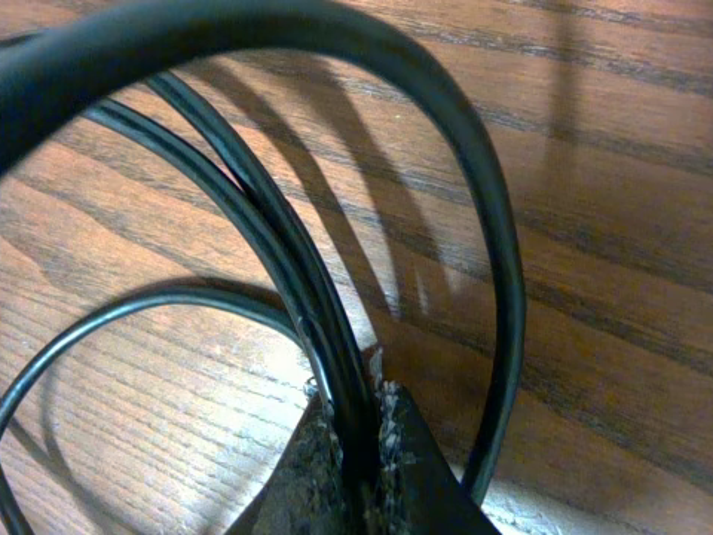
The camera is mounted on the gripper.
Question: I'd like to know which is nearer the camera: the spot at (x=444, y=482) or the spot at (x=422, y=336).
Answer: The spot at (x=444, y=482) is closer to the camera.

Question: What depth would a depth sensor at the camera report for the spot at (x=603, y=189)?
Answer: 8.0 cm from the camera.

Question: Would you say the spot at (x=547, y=138) sits under 4 cm away from the camera?
Answer: No.

